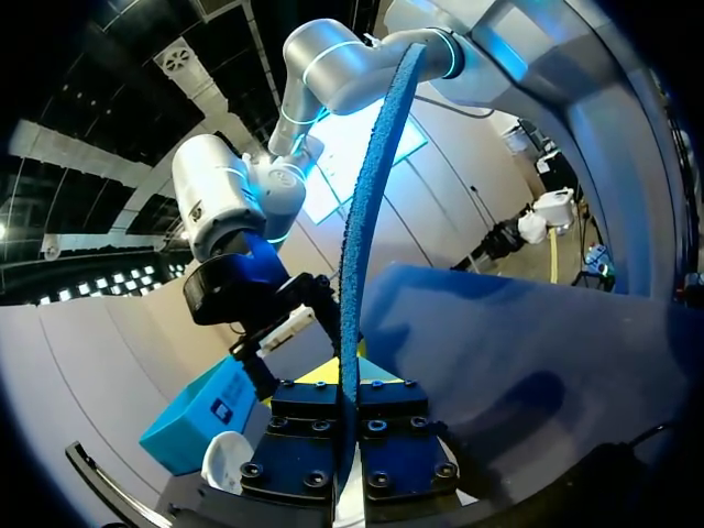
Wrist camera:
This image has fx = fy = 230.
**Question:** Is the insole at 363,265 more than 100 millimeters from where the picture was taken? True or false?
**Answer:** false

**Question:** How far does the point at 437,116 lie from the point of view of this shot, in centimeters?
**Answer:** Depth: 194.0 centimeters.

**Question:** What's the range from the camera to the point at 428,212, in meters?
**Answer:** The depth is 2.092 meters.

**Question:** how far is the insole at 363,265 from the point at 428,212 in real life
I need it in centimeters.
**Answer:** They're about 222.1 centimeters apart.

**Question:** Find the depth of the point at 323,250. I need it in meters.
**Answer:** Around 2.243 meters.

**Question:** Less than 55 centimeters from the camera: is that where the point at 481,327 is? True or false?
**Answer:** true

